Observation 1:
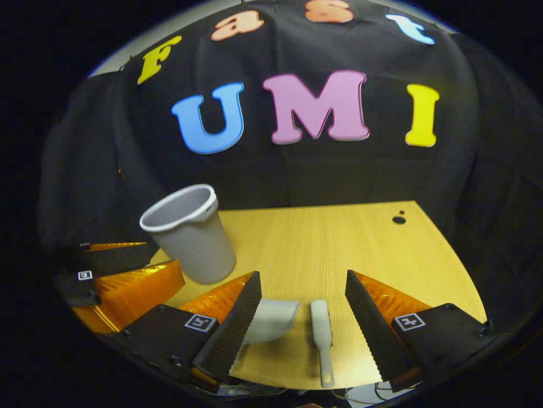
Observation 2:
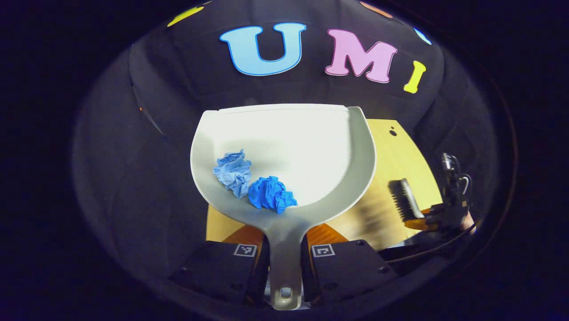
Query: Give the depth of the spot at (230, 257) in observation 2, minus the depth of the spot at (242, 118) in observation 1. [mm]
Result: -396 mm.
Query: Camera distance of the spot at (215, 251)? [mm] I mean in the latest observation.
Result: 61 mm.
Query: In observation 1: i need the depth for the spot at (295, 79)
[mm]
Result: 357 mm.
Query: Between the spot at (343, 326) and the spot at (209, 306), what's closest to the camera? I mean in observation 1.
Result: The spot at (209, 306).
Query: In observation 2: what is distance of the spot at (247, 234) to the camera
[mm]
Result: 97 mm.
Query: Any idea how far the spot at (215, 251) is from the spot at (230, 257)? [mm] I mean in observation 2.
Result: 12 mm.
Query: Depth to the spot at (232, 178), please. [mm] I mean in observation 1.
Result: 591 mm.
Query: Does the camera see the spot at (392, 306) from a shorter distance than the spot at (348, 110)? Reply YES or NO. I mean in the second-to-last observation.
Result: YES.
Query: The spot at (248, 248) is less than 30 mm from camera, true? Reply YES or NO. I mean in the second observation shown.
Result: NO.
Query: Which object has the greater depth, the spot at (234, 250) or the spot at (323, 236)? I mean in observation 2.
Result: The spot at (323, 236).
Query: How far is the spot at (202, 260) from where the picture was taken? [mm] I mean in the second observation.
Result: 50 mm.
